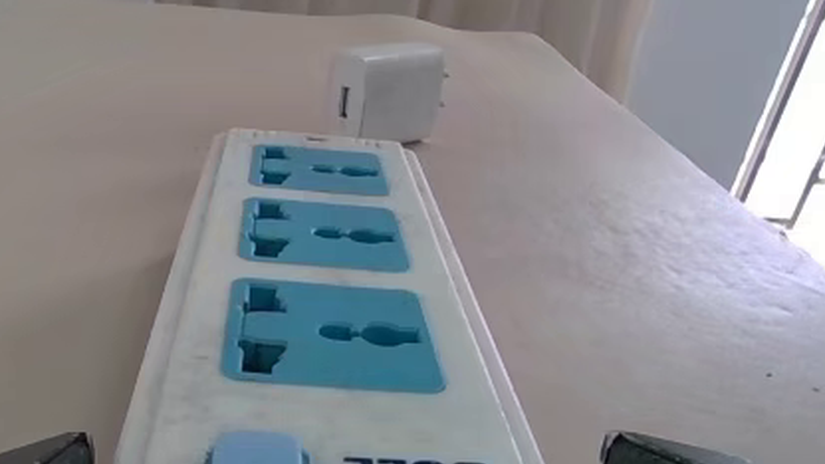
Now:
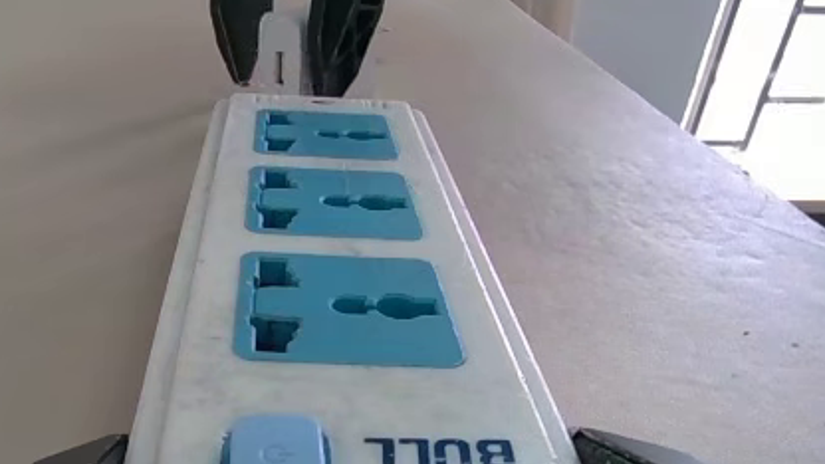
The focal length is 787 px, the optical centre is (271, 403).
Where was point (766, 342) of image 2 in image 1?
[788, 384]
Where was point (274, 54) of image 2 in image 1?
[340, 89]
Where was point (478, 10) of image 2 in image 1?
[535, 67]
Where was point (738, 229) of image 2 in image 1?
[771, 283]
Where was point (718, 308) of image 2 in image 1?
[745, 350]
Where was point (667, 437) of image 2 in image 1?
hidden
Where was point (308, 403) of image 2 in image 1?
moved
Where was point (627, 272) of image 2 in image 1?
[660, 312]
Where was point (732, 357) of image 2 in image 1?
[754, 395]
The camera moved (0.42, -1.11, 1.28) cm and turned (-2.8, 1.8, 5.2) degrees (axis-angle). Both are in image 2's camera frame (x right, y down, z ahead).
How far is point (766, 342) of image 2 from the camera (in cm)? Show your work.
In image 1: (788, 384)
Lens distortion: too large to triangulate
Depth ~ 18.3 cm
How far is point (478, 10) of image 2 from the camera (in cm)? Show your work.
In image 1: (535, 67)
Lens distortion: small
With the camera's turn undone = (535, 67) rotated by (2.8, -1.8, -5.2) degrees = (480, 2)
Parallax in y = 2 - 10 = -8 px, too small to triangulate
Depth ~ 47.0 cm
